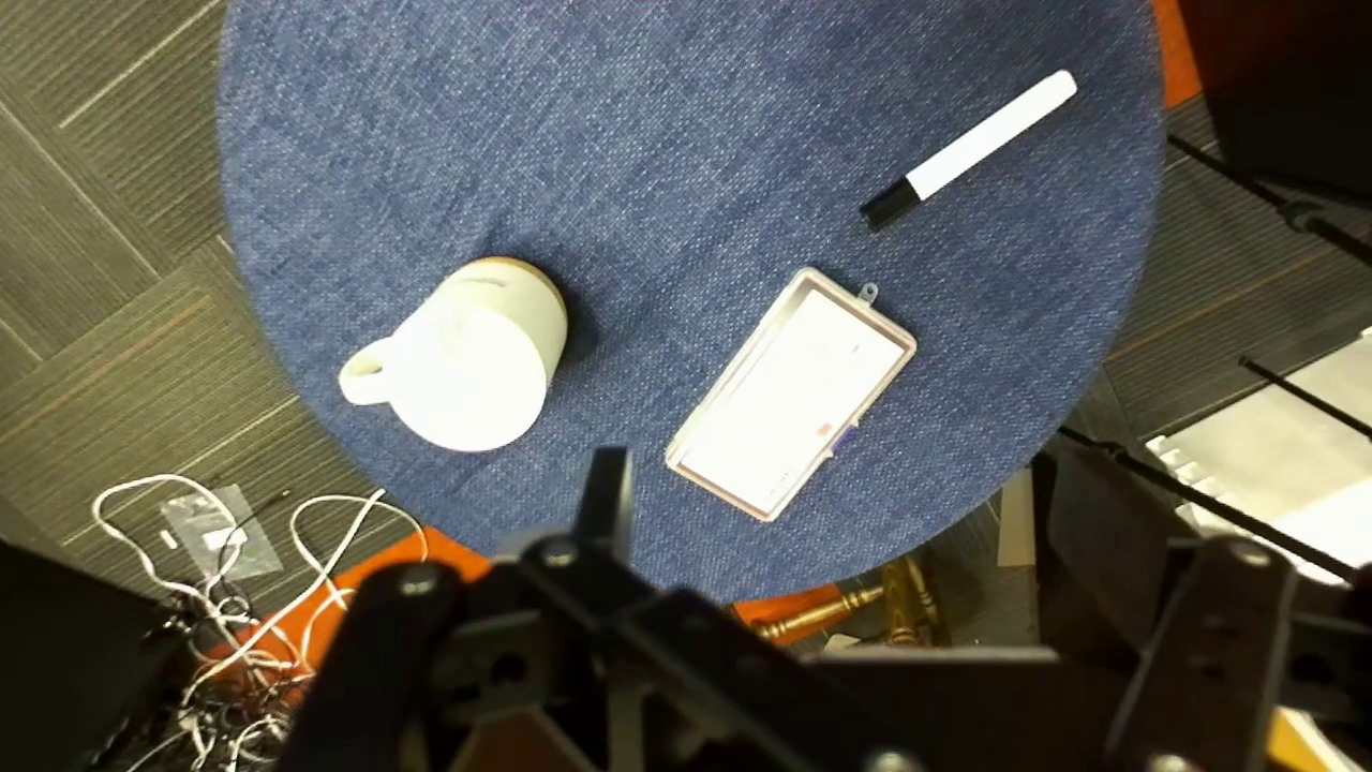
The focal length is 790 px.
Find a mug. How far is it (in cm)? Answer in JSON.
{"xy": [459, 368], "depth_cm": 42.4}
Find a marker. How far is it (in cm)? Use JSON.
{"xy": [1041, 100], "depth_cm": 46.1}
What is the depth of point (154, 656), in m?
1.500
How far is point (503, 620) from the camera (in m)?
0.112
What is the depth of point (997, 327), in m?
0.532
